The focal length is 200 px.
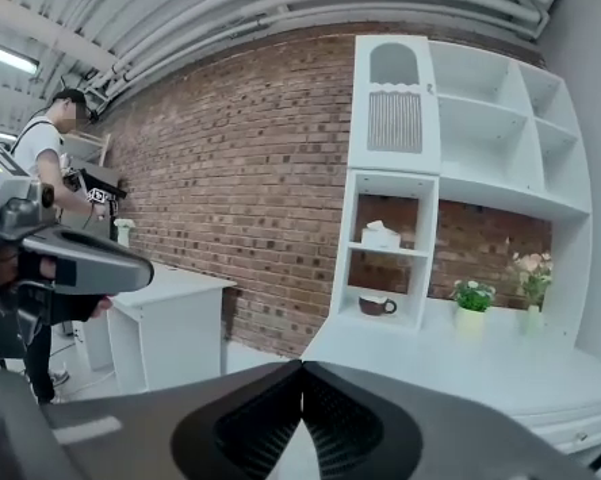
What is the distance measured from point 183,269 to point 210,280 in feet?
1.191

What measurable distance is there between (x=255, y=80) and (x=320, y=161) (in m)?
0.802

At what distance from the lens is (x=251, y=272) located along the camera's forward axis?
110.1 centimetres

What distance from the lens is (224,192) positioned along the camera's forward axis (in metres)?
1.192

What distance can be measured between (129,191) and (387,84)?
2.079m

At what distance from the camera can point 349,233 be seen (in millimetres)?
667

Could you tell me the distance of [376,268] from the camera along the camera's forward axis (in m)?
0.902

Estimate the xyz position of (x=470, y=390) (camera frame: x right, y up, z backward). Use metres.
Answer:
(0.327, -0.280, -0.259)

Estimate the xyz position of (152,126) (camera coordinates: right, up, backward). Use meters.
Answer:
(-1.324, 1.051, -1.519)

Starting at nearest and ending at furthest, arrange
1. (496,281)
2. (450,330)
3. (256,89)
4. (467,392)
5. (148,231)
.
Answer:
1. (467,392)
2. (450,330)
3. (496,281)
4. (256,89)
5. (148,231)

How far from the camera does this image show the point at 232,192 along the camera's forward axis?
1174mm

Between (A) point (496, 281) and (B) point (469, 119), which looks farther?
(A) point (496, 281)

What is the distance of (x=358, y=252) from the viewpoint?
935mm

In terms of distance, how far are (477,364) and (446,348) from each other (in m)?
0.102

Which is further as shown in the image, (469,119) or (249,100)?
(249,100)

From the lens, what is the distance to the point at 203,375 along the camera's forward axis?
86.3cm

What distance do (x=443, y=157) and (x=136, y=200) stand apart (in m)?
2.161

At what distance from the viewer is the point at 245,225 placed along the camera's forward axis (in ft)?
3.707

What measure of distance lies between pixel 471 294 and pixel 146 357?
4.000 ft

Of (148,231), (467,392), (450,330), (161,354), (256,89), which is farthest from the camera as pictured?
(148,231)

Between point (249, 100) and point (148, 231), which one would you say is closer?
point (249, 100)

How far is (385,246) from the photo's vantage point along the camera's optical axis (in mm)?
613

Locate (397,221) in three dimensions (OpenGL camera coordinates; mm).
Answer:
(442, 93, -887)
